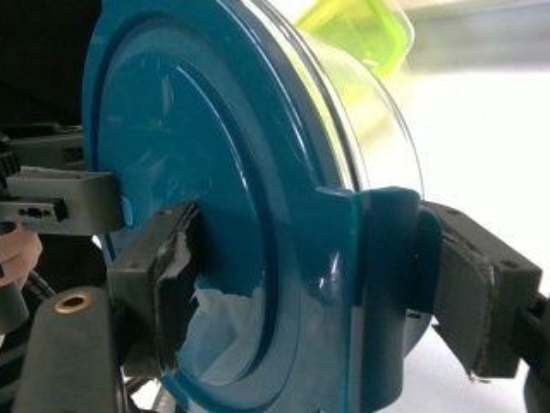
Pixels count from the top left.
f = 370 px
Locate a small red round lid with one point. The camera can't see the small red round lid from here.
Where in the image do you see the lid, and how far from the camera (in metres)? (x=193, y=136), 0.094 metres
what depth is pixel (x=30, y=52) at
Tell me briefly. Pixel (x=30, y=52) appears at a camera distance of 0.992 metres.
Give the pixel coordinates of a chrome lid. There isn't a chrome lid in this view.
